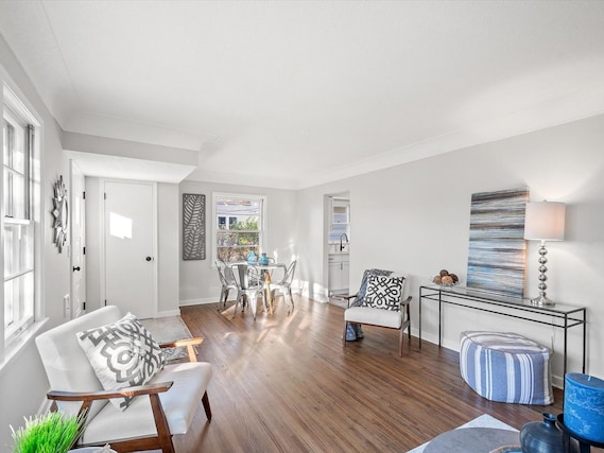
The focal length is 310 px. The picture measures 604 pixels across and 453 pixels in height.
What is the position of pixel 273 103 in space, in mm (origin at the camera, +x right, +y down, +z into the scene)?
(-268, -1138, 2819)

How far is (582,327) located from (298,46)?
10.5ft

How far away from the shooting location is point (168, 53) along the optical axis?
2.01 meters

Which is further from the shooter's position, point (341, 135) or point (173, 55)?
point (341, 135)

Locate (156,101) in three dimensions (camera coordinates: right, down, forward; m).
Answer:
(-1.34, -1.15, 2.76)

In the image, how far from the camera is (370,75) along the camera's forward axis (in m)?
2.35

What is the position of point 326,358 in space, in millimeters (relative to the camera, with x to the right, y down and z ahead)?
(265, 1451, 3384)

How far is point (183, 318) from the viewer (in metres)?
4.82

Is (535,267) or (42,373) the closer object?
(42,373)

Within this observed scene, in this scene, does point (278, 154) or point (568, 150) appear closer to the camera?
point (568, 150)

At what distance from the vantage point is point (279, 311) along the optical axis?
5.35 m

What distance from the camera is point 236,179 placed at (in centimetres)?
614

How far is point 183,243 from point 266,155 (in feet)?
7.87

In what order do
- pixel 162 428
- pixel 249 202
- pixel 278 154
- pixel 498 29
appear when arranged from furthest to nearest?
pixel 249 202, pixel 278 154, pixel 498 29, pixel 162 428

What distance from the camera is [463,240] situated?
3.61m

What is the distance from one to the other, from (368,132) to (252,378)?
9.68ft

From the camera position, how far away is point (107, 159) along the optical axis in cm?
355

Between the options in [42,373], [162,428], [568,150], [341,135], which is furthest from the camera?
[341,135]

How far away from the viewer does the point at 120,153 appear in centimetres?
347

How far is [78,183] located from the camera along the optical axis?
3978 mm

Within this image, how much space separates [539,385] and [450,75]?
2557 millimetres

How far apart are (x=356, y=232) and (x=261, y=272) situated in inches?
76.6

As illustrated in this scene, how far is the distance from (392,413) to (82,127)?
400 cm
